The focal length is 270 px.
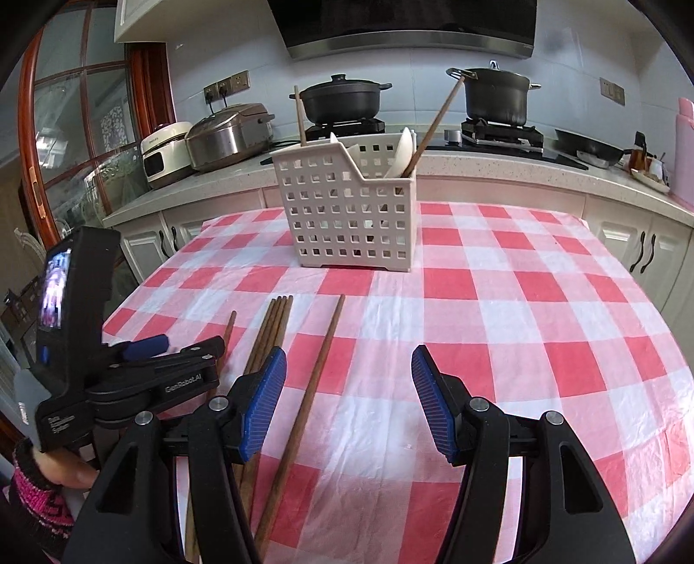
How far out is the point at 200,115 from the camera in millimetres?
969

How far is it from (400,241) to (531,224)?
0.918 feet

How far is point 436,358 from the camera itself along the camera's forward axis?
20.0 centimetres

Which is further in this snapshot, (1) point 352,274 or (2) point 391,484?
(1) point 352,274

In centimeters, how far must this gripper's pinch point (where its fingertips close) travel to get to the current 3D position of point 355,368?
7.9

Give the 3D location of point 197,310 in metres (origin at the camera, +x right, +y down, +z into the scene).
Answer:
(-0.186, 0.029, 0.292)

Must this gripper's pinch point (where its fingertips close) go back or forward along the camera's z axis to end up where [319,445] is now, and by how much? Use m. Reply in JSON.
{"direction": "forward", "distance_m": 0.024}

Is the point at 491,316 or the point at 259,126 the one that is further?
the point at 259,126

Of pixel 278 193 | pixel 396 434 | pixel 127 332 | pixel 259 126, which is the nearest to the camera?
pixel 396 434

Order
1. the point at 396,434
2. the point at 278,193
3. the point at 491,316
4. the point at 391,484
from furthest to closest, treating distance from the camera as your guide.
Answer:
the point at 278,193, the point at 491,316, the point at 396,434, the point at 391,484

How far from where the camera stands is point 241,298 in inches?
11.85

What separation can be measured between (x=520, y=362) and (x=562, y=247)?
0.847 ft

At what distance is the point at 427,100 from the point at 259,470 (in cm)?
113.0

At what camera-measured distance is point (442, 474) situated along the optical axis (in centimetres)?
12.5

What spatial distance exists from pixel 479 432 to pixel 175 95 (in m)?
1.634

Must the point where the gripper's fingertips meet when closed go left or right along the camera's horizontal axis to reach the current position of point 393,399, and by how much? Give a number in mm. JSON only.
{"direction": "right", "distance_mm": 31}

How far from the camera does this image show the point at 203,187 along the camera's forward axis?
0.557m

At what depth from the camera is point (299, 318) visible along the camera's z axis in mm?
260

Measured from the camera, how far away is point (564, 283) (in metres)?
0.244

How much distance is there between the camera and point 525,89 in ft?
1.485

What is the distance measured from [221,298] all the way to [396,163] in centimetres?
25.8

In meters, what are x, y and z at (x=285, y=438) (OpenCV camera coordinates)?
(-0.043, 0.104, 0.159)

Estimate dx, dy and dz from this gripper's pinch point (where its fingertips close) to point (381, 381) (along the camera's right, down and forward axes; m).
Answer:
(0.023, 0.034, 0.061)

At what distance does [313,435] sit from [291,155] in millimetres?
256

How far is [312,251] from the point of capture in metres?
0.320

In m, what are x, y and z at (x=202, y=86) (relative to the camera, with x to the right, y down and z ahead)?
(-0.706, -0.965, 0.876)
